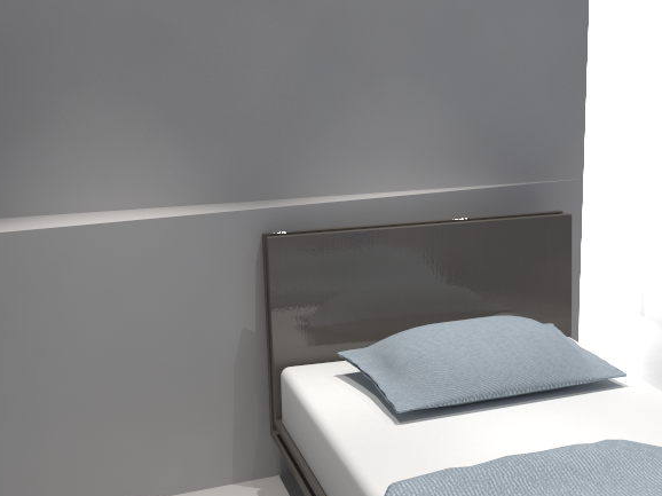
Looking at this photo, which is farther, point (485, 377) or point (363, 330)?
point (363, 330)

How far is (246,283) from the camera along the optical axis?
3.19m

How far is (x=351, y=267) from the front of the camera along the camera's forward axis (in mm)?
3188

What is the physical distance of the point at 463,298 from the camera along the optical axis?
10.9 feet

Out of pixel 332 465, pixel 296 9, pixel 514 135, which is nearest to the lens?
pixel 332 465

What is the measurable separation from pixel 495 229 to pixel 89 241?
4.21 feet

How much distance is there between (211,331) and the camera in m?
3.18

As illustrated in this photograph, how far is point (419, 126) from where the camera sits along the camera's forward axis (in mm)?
3393

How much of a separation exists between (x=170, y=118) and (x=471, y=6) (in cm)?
106

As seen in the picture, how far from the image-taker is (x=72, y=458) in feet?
10.1

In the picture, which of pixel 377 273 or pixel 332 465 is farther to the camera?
pixel 377 273

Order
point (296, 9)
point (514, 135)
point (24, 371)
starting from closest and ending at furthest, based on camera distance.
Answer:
point (24, 371) < point (296, 9) < point (514, 135)

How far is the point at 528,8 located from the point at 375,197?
829 millimetres

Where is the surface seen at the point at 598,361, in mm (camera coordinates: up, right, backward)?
(-331, 782, -2986)

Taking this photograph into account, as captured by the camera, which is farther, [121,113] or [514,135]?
[514,135]

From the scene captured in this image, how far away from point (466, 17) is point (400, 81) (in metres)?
0.31

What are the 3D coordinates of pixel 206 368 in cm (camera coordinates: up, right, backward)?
(-38, -39, -319)

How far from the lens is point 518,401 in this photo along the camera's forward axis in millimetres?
2822

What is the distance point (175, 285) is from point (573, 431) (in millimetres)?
1250

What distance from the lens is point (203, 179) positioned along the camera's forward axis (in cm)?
323

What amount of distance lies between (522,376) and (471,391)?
0.55 feet

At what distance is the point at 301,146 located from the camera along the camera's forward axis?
3.29 metres

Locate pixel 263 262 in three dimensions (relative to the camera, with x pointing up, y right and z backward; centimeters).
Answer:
(-5, -21, -318)
